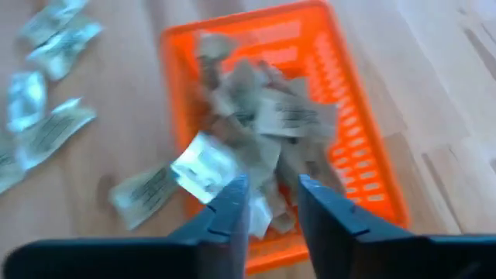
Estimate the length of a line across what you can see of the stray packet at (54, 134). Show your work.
Actual size ≈ 2.6 cm
Opposite edges: (44, 118), (61, 144)
Apparent size = √((61 - 44)² + (144 - 118)²) = 31 px
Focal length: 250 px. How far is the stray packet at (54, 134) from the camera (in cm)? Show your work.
Depth = focal length · actual size / apparent size = 250 · 2.6 / 31 = 21.0 cm
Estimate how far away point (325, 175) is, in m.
0.18
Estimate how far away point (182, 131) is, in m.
0.15
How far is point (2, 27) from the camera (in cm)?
23.2
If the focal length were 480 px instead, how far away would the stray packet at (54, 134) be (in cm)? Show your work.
Depth = focal length · actual size / apparent size = 480 · 2.6 / 31 = 40.3 cm
